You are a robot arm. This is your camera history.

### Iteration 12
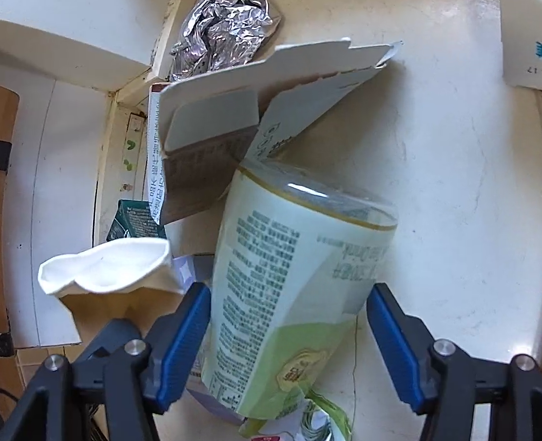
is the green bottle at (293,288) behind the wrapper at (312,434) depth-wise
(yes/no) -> no
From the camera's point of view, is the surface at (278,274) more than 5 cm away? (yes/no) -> yes
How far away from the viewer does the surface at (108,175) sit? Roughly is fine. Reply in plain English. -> 27 cm.

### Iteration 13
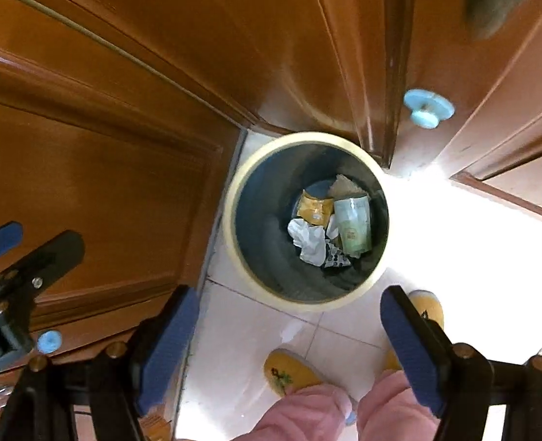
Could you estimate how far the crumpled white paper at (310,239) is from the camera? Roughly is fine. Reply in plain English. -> Roughly 60 cm from the viewpoint.

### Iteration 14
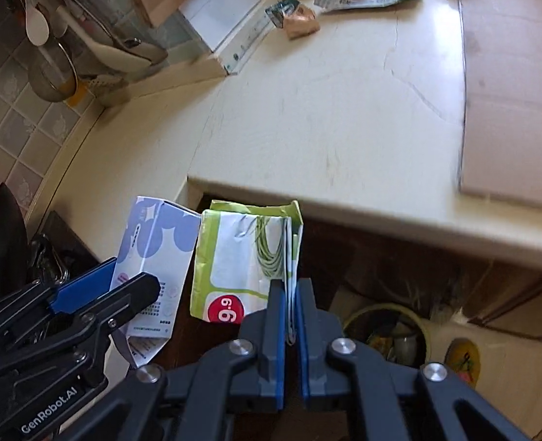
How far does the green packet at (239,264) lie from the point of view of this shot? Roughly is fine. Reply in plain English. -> Depth: 14 cm.
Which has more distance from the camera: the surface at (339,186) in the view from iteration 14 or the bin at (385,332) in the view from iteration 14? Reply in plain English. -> I think the bin at (385,332) in the view from iteration 14.
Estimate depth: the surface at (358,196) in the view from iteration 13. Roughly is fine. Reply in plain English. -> It's 55 cm away.

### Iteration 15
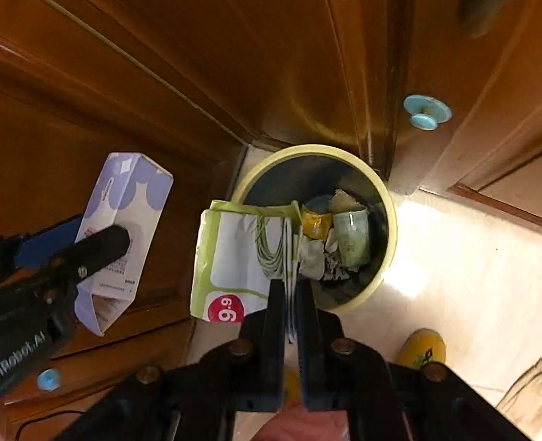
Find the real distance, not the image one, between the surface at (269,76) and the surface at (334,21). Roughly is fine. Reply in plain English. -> Around 13 cm.
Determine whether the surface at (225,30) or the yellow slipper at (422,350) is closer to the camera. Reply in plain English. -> The surface at (225,30) is closer.
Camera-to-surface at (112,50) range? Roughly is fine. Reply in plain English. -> 27 cm.

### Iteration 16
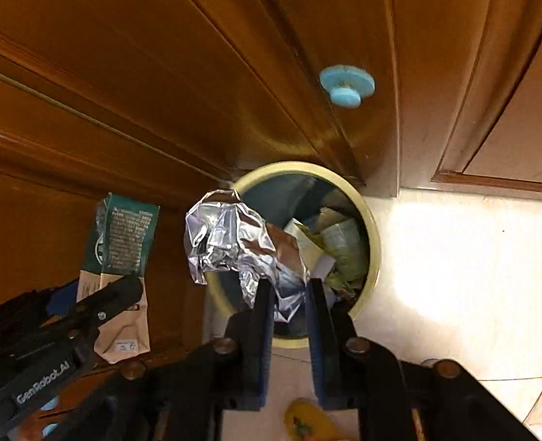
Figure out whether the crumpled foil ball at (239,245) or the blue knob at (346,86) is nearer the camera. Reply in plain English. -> The crumpled foil ball is the nearer one.
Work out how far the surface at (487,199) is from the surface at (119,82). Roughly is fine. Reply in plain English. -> It's about 60 cm.
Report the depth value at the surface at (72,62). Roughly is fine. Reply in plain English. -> It's about 19 cm away.
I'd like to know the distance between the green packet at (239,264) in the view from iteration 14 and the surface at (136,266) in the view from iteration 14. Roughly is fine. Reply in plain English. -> The distance is about 7 cm.
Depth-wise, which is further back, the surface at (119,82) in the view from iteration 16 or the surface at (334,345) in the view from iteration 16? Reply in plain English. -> The surface at (119,82) in the view from iteration 16 is more distant.
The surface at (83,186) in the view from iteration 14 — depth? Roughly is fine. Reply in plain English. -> The camera is 55 cm from the surface at (83,186) in the view from iteration 14.
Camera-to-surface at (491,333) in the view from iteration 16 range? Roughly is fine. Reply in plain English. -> I'd estimate 43 cm.
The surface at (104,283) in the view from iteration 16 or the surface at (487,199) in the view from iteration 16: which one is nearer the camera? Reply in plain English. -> That would be the surface at (104,283) in the view from iteration 16.
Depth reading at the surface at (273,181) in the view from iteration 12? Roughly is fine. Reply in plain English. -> It's roughly 9 cm from the lens.
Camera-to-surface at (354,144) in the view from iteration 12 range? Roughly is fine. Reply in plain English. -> About 14 cm.
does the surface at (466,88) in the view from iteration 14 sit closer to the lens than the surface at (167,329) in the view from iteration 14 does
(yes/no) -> no
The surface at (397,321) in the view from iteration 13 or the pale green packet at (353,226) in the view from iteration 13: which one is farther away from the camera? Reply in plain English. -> The pale green packet at (353,226) in the view from iteration 13 lies farther out.
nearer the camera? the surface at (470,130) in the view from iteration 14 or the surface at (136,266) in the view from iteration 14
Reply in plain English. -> The surface at (136,266) in the view from iteration 14.
